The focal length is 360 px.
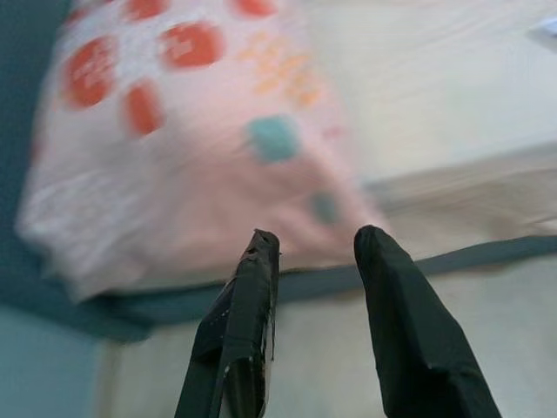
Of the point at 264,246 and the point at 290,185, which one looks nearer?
the point at 264,246

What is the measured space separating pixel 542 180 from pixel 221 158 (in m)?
0.471

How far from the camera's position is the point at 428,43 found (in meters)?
0.574

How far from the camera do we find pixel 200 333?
0.230 feet

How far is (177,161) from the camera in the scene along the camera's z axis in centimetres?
39.1

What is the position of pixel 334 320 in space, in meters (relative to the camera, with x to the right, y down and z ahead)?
(0.117, 0.248, 0.804)

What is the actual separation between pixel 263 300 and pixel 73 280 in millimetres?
467

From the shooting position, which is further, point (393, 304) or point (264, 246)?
point (264, 246)

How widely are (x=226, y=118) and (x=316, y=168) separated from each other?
11.4 centimetres

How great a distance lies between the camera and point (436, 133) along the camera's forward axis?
0.486 meters

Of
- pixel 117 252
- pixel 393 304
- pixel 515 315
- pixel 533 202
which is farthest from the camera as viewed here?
pixel 515 315

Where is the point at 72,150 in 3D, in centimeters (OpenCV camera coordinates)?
(-24.0, -7.0, 39.7)

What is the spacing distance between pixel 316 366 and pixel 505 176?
529 millimetres

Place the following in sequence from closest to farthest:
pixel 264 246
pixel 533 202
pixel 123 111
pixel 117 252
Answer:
pixel 264 246 → pixel 123 111 → pixel 117 252 → pixel 533 202

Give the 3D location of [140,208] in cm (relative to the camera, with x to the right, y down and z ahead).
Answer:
(-17.2, -0.4, 42.1)

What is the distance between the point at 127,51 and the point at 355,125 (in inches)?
12.14

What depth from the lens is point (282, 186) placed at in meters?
0.406

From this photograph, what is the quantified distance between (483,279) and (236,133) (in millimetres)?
728

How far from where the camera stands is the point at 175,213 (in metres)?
0.425

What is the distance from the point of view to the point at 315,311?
0.819 metres

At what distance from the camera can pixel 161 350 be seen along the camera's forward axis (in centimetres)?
83.0

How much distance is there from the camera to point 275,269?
0.334 feet

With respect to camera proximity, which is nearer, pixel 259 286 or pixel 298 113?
pixel 259 286
